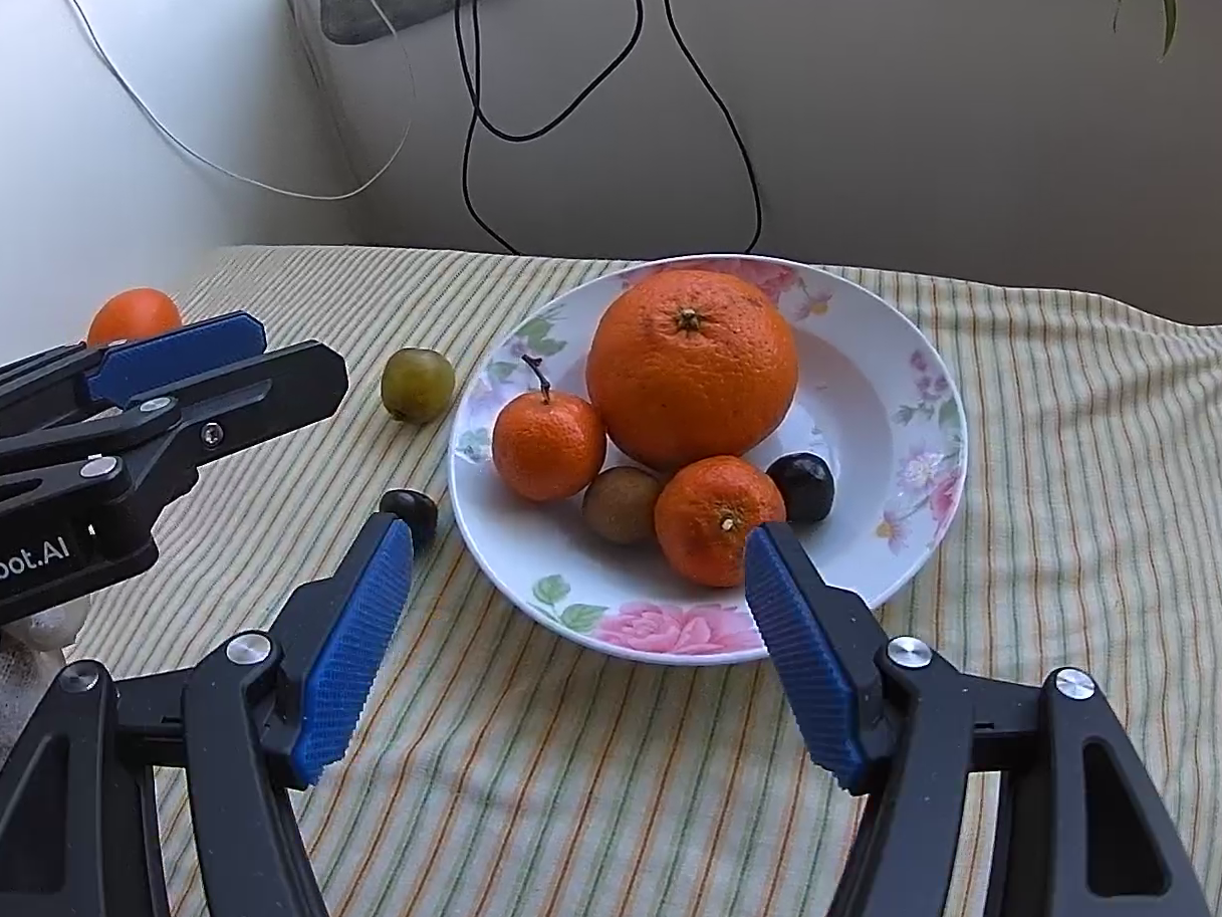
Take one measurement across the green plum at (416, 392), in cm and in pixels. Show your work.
Actual size ≈ 3.3 cm
Edges: (411, 423), (424, 348)
Apparent size = √((424 - 411)² + (423 - 348)²) = 76 px
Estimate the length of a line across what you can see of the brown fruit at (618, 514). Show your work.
Actual size ≈ 2.5 cm
Edges: (614, 544), (627, 466)
Apparent size = √((627 - 614)² + (544 - 466)²) = 79 px
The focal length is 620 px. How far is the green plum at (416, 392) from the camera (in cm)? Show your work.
Depth = focal length × actual size / apparent size = 620 × 3.3 / 76 = 26.9 cm
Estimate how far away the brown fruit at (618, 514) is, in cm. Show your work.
Depth = focal length × actual size / apparent size = 620 × 2.5 / 79 = 19.6 cm
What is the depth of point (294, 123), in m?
0.547
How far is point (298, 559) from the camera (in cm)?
22.6
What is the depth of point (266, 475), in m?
0.264
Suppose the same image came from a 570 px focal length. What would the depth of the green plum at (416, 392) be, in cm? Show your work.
Depth = focal length × actual size / apparent size = 570 × 3.3 / 76 = 24.8 cm
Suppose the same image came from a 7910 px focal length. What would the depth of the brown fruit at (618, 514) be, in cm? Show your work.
Depth = focal length × actual size / apparent size = 7910 × 2.5 / 79 = 250.3 cm
